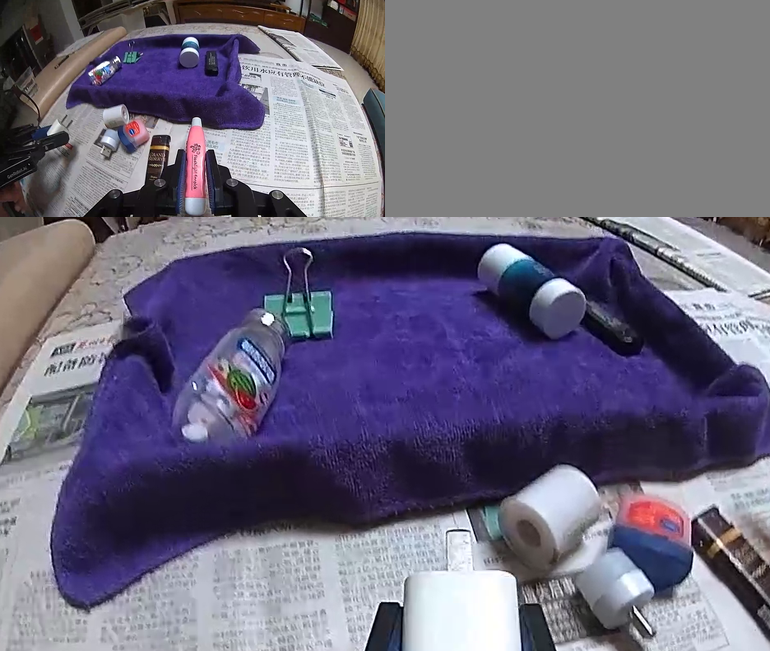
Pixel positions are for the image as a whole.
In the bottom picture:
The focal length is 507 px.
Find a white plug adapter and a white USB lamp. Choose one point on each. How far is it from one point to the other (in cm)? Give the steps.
White plug adapter: at (460, 643), depth ≈ 10.0 cm
White USB lamp: at (615, 587), depth ≈ 17.2 cm
Difference in the image plane ≈ 5.5 cm
Depth difference = 17.2 - 10.0 = 7.2 cm
Total distance = √(difference in the image plane² + depth difference²) = √(5.5² + 7.2²) = 9.1 cm
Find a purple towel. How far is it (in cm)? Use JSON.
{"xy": [425, 403], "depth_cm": 25.1}
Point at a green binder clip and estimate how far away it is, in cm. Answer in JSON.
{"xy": [300, 310], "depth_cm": 27.6}
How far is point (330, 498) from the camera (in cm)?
18.8
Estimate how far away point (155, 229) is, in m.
0.426
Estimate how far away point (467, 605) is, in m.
0.105
